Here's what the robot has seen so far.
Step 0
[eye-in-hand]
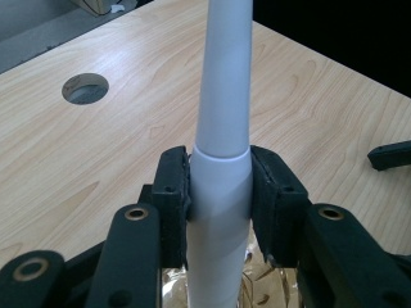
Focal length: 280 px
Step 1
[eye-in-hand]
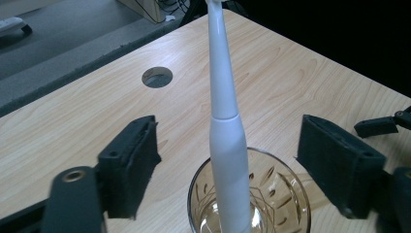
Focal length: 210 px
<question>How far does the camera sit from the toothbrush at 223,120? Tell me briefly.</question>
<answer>It's about 116 mm away.</answer>
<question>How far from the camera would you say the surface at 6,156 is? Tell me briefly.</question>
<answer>253 mm.</answer>
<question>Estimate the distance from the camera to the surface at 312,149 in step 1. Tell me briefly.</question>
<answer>Somewhere near 89 mm.</answer>
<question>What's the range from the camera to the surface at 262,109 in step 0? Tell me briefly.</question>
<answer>302 mm from the camera.</answer>
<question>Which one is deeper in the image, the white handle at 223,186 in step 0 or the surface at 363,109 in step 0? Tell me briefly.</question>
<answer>Probably the surface at 363,109 in step 0.</answer>
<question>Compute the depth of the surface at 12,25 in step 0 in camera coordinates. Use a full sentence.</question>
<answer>The camera is 1301 mm from the surface at 12,25 in step 0.</answer>
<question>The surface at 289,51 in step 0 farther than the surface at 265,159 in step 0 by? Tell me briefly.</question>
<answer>271 mm, approximately.</answer>
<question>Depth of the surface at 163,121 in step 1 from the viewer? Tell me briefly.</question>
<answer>I'd estimate 289 mm.</answer>
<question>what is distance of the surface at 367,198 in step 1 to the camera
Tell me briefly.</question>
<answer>I'd say 69 mm.</answer>
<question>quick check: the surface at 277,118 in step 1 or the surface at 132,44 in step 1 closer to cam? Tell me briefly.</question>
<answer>The surface at 277,118 in step 1 is the nearer one.</answer>
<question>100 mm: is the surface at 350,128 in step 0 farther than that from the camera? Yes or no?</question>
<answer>yes</answer>
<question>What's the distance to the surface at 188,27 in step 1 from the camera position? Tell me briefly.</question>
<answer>Approximately 426 mm.</answer>
